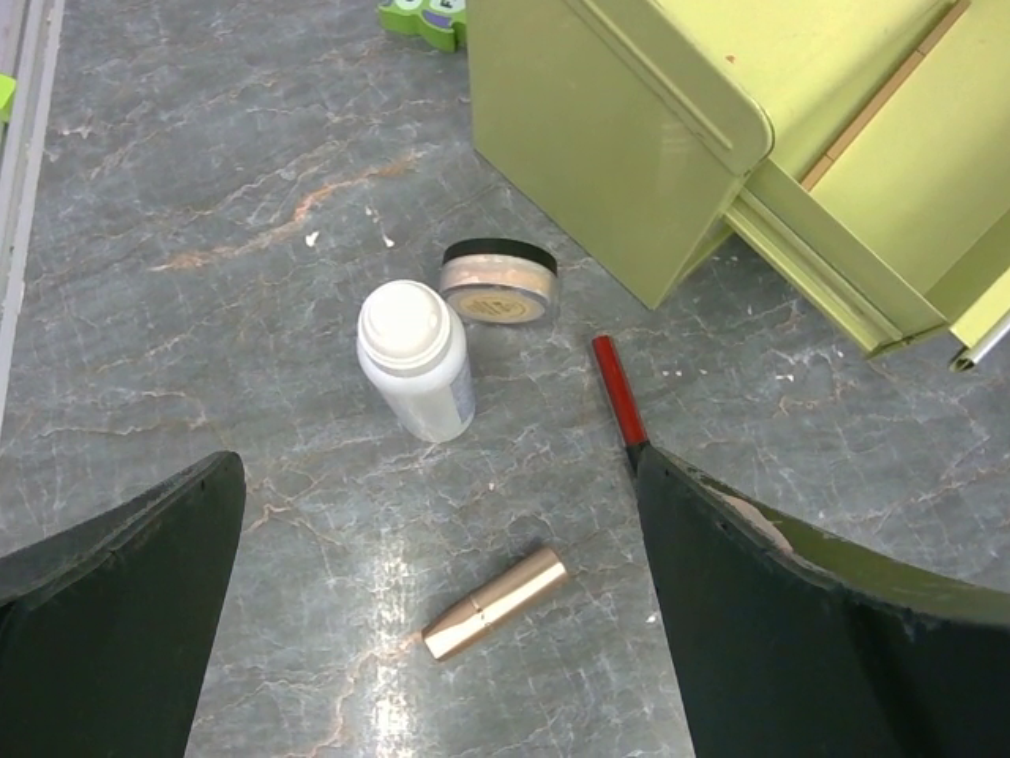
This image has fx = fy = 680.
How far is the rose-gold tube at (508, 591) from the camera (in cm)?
34.0
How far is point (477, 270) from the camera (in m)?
0.341
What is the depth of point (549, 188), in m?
0.378
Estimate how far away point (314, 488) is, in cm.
38.0
